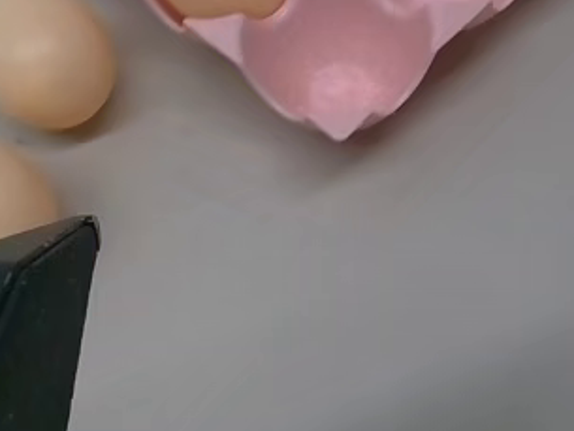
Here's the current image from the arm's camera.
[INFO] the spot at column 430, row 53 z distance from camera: 0.189 m
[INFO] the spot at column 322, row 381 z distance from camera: 0.179 m
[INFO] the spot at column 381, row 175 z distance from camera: 0.206 m
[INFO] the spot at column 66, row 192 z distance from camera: 0.210 m
